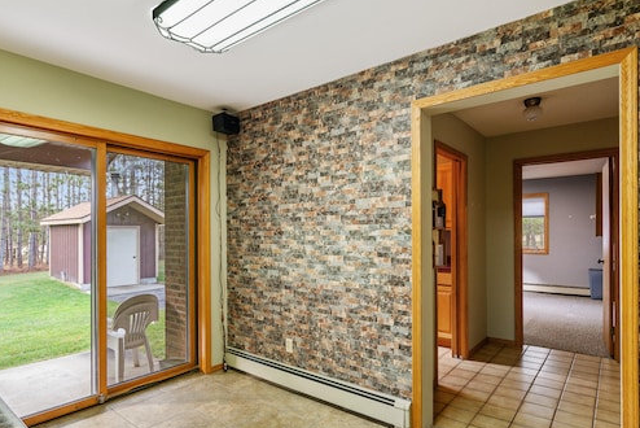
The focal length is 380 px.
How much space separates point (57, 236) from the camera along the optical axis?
2706mm

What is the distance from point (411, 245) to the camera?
2.61 metres

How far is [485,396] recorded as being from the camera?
3215mm

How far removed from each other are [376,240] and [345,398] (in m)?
1.21

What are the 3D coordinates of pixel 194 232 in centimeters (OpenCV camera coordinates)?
(-123, 19, 363)

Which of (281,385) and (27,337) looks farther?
(281,385)

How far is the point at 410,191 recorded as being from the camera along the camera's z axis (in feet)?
8.62

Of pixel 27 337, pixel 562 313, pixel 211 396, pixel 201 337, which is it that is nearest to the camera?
pixel 27 337

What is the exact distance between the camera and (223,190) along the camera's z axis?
12.3 ft

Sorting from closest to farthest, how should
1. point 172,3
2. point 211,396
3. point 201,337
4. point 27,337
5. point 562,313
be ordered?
point 172,3, point 27,337, point 211,396, point 201,337, point 562,313

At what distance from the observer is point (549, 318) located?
6200 millimetres

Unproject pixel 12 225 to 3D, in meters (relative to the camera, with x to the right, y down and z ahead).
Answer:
(-2.15, 0.08, 2.49)

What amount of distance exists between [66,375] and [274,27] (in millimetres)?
2871

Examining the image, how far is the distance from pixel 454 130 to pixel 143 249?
3.20 metres

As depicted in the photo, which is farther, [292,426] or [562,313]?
[562,313]

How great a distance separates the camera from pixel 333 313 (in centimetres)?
296

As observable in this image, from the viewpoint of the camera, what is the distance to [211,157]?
3.67 meters

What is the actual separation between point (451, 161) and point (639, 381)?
277 centimetres

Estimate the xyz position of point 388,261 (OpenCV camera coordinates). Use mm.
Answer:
(463, 334, 2700)

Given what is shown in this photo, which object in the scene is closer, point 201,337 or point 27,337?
point 27,337

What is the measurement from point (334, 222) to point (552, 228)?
7.60 m

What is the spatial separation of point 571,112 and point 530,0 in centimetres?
235

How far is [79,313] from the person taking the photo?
9.14 feet
